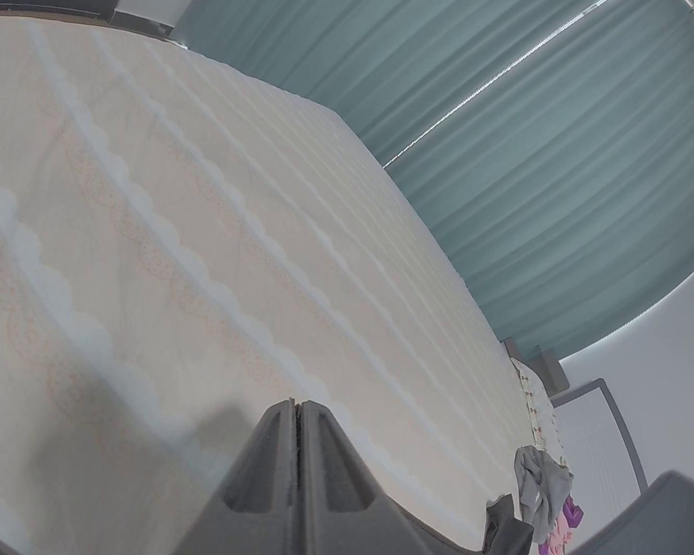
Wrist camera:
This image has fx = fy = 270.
Operator: Of pixel column 101, row 381 and pixel column 78, row 459, which lies nearer to the camera?
1) pixel column 78, row 459
2) pixel column 101, row 381
Robot: 1)
Operator: From the camera, how far is pixel column 397, row 202?
1) 84 cm
2) 58 cm
Robot: 1)
Operator: what depth is pixel column 418, row 268 at
1) 59 cm
2) 112 cm
Robot: 1)
Operator: Nearer to camera: pixel column 261, row 30, or pixel column 328, row 443?
1) pixel column 328, row 443
2) pixel column 261, row 30
Robot: 1)
